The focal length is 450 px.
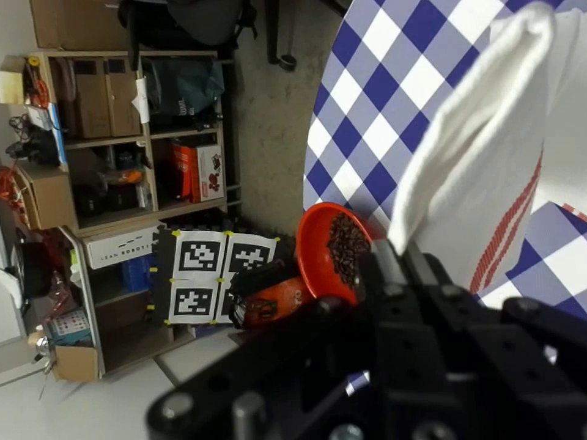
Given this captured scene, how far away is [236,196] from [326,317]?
7.760ft

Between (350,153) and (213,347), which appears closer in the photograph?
(350,153)

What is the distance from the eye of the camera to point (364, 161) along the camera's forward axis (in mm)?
603

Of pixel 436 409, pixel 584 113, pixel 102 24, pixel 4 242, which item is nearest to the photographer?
pixel 436 409

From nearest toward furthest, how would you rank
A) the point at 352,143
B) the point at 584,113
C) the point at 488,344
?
the point at 488,344 → the point at 584,113 → the point at 352,143

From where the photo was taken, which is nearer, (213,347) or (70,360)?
(70,360)

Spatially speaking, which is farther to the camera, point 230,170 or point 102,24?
point 230,170

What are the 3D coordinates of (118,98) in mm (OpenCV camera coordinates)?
(-753, -526, 1970)

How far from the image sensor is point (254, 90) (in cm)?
212.3

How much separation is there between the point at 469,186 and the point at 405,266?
38 millimetres

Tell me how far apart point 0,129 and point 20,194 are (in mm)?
393

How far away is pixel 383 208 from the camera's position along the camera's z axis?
1.944 ft

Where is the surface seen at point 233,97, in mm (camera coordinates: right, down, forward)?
(-300, -621, 2280)

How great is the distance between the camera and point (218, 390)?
0.089 meters

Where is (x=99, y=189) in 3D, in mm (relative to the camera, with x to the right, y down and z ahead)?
(-904, -142, 2137)

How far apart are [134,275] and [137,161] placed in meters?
0.547

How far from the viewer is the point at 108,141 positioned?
6.509 feet

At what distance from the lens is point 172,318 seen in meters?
2.328

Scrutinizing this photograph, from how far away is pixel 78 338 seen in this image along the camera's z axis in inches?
79.00

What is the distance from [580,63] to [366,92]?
0.830 feet

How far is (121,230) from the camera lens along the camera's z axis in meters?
2.010

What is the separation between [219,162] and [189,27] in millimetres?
859

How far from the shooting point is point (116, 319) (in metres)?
2.366
